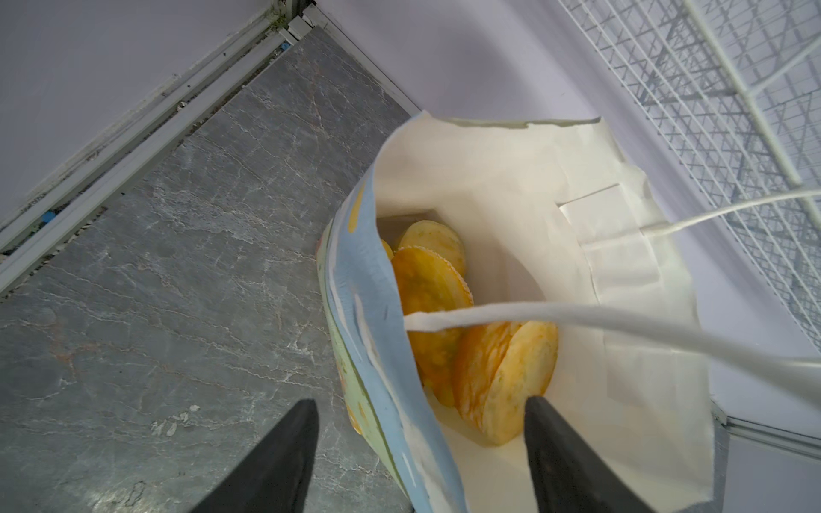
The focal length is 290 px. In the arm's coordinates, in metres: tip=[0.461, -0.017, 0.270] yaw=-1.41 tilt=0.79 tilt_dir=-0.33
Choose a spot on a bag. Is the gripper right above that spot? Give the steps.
Bag: pixel (537, 191)
Spot straight below the gripper: (314, 348)
Offset right in the picture ≈ 0.111 m
Offset up in the picture ≈ 0.109 m
Picture right, in the arm's axes = (cos(yaw), sin(yaw)) = (cos(-1.41), sin(-1.41)) = (0.160, -0.987)
Picture up, in the arm's axes = (-sin(yaw), cos(yaw)) = (0.987, 0.160)
Move = offset right × picture right + offset up × picture up = 0.111 × (0.160, -0.987) + 0.109 × (0.987, 0.160) = (0.125, -0.092) m
Target = tip + move = (0.461, -0.017) + (0.125, -0.092) = (0.586, -0.109) m
Length of the move = √(0.125² + (-0.092)²) = 0.155 m
Lined up (within 0.02 m)? 0.155 ≥ 0.02, so no
